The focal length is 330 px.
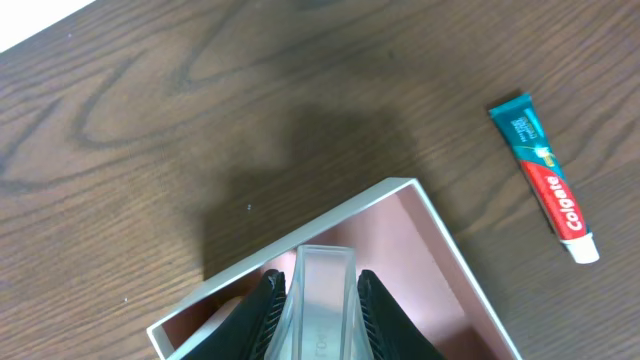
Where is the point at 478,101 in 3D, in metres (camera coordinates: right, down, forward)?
(0.140, -0.067, 0.280)

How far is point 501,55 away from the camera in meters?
0.279

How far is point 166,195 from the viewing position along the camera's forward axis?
29.0 centimetres

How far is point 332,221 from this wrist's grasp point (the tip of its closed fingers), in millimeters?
133

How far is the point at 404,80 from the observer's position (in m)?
0.283

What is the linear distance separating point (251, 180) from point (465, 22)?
0.233 metres

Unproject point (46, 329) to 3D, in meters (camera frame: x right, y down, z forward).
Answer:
(-0.248, 0.138, 0.294)

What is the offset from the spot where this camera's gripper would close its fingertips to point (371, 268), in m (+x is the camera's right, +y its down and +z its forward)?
(0.048, 0.044, 0.188)

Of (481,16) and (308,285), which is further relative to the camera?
(481,16)

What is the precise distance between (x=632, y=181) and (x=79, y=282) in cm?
49.6

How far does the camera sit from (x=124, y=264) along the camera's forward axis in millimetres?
292

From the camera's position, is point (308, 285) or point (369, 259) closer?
point (308, 285)

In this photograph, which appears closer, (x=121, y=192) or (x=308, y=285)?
(x=308, y=285)

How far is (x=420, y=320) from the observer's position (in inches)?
11.09

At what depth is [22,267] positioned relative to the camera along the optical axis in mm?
295

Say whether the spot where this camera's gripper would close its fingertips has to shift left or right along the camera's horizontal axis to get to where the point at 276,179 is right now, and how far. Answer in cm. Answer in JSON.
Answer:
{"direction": "left", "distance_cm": 3.5}

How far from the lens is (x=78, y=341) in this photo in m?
0.293

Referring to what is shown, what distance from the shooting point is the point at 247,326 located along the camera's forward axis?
6.6 cm

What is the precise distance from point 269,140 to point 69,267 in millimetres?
217

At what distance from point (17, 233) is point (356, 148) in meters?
0.319

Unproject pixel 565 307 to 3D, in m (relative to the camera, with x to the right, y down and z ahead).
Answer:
(0.215, 0.111, 0.277)

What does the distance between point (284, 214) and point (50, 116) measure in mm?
233

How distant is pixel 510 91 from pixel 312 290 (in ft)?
0.904

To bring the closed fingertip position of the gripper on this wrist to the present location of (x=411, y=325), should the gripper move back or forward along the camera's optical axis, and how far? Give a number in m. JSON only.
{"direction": "back", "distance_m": 0.029}

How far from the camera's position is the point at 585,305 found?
277 mm
